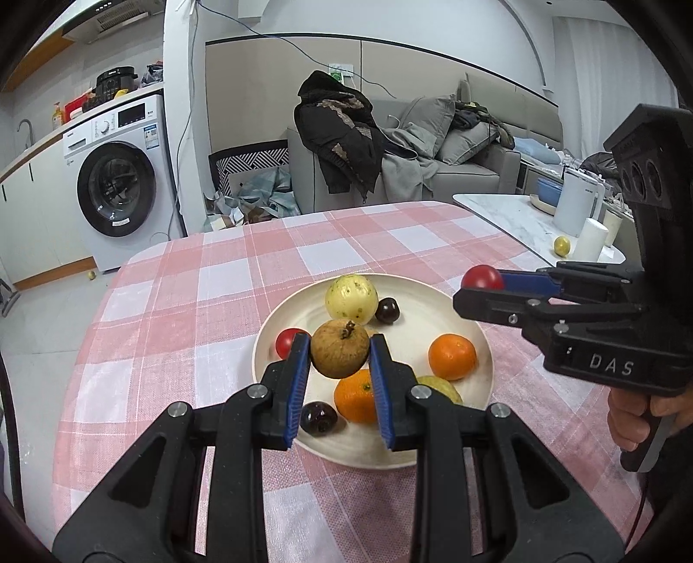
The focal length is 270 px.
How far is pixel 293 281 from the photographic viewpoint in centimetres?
31.8

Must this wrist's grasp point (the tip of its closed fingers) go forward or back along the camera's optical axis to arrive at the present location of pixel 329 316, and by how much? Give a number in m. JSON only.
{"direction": "forward", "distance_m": 0.129}

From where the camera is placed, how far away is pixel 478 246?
15.44 inches

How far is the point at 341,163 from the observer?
94.8 centimetres

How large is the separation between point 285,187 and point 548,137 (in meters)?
3.053

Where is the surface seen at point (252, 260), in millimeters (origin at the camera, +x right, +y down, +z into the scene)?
(-121, -15, 359)

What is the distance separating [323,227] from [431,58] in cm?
206.5

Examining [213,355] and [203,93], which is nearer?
[213,355]

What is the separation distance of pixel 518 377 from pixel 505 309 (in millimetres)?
141

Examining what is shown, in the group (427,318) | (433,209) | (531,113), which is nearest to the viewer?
(427,318)

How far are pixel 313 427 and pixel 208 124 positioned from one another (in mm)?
1808

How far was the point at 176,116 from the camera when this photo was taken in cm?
88.2

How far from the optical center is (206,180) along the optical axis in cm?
129.0

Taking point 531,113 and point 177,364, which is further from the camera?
point 531,113

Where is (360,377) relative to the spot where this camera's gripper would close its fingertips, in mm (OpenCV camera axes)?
(14, 36, 37)

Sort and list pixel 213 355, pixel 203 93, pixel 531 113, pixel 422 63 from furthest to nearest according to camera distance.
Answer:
pixel 531 113 → pixel 422 63 → pixel 203 93 → pixel 213 355

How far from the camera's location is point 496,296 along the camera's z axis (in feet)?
0.398

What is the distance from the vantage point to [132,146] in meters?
0.818

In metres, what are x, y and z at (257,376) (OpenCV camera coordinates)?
(-0.059, 0.077, 0.178)

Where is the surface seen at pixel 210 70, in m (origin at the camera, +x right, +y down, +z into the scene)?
(-0.811, -1.264, 1.172)

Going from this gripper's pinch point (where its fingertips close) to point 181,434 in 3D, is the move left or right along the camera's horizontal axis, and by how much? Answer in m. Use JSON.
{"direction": "left", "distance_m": 0.044}

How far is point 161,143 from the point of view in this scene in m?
0.901

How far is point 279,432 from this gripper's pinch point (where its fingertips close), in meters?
0.067

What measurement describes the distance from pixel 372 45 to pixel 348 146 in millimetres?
1221

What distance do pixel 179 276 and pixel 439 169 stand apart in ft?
4.358

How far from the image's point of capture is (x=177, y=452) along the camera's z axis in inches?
1.88

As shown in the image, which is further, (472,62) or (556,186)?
(472,62)
